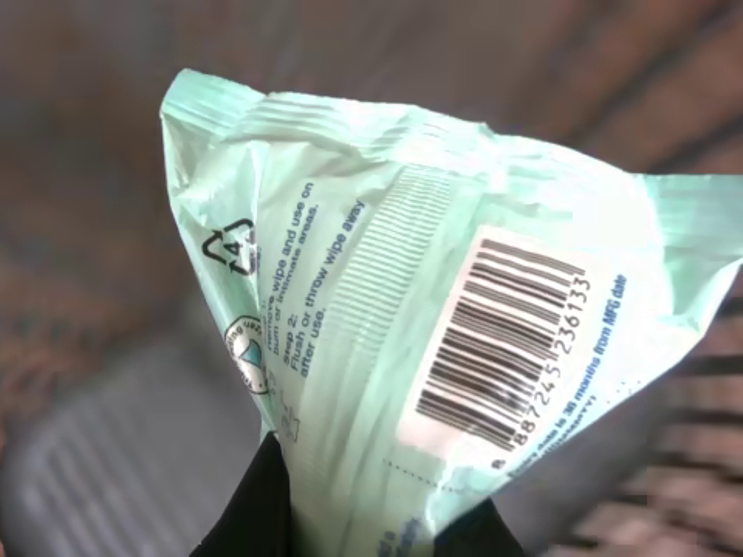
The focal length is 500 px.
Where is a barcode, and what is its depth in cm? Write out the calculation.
Pixel: (499, 350)
Endpoints: (448, 321), (554, 364)
Size in pixels = sqrt((554 - 448)^2 + (364 - 321)^2) = 114 px
True size: about 1.5 cm
Distance = focal length * true size / size in pixels = 500 * 1.5 / 114 = 6.6 cm
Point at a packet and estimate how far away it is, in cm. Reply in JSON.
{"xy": [462, 280], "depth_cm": 7.1}
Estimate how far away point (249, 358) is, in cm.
8.3
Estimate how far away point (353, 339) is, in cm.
7.1
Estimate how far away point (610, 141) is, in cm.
36.4
